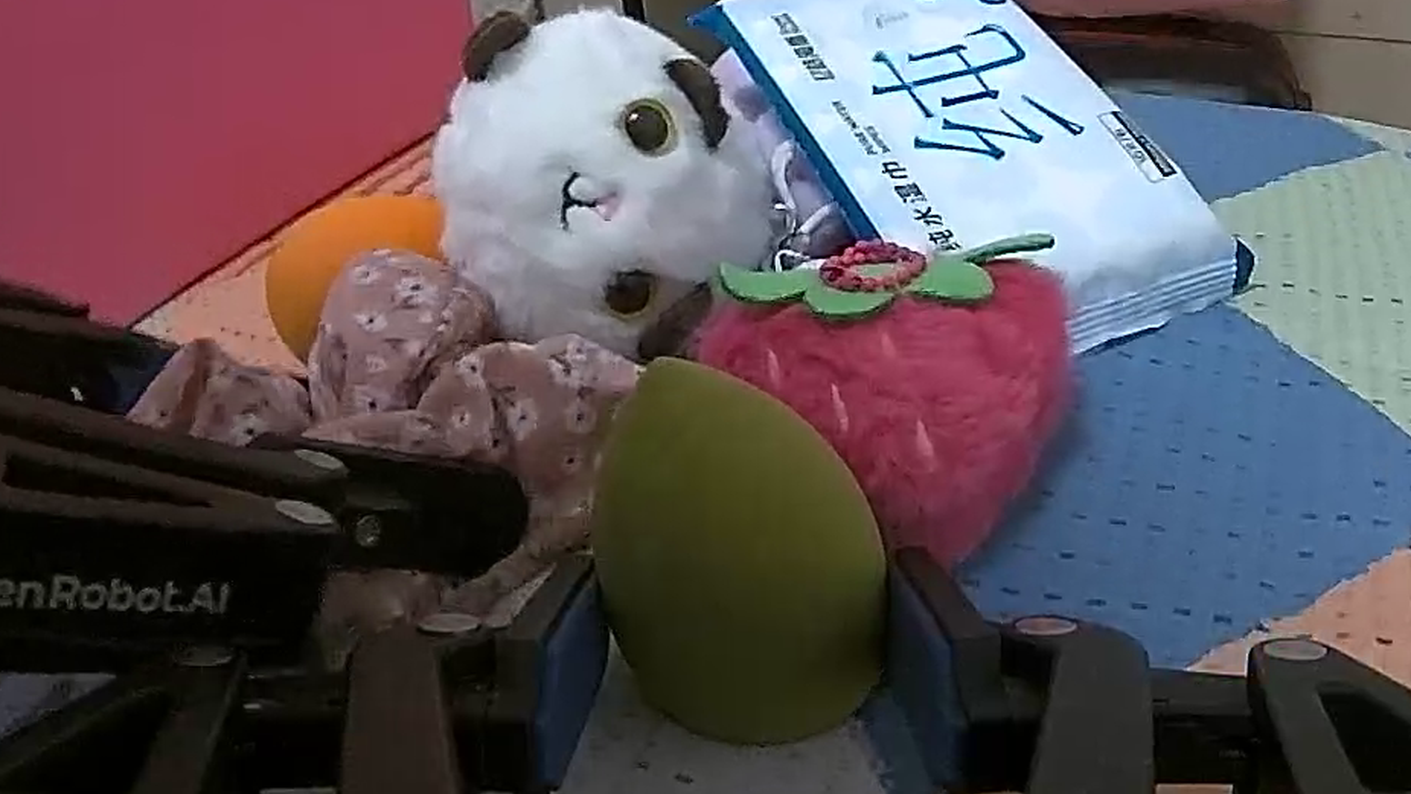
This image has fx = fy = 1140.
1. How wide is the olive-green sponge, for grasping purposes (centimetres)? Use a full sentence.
The real width of the olive-green sponge is roughly 3.5 cm.
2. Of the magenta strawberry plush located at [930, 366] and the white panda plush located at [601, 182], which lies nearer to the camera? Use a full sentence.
Out of the magenta strawberry plush located at [930, 366] and the white panda plush located at [601, 182], closest to the camera is the magenta strawberry plush.
